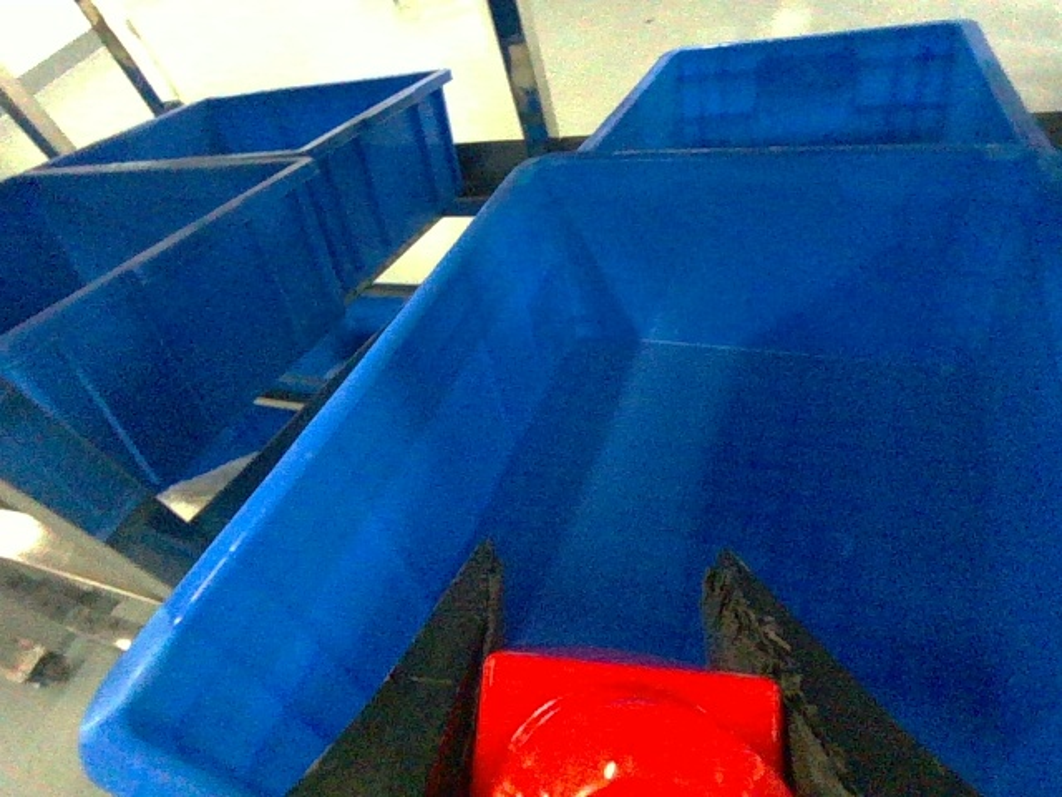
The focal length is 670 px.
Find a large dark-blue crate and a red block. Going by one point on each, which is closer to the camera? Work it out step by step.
Large dark-blue crate: at (415, 432), depth ≈ 36.5 cm
Red block: at (629, 739), depth ≈ 6.3 cm
Comparison: 6.3 < 36.5
Answer: red block
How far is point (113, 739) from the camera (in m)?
0.209
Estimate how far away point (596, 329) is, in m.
0.559
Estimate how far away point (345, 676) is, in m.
0.322
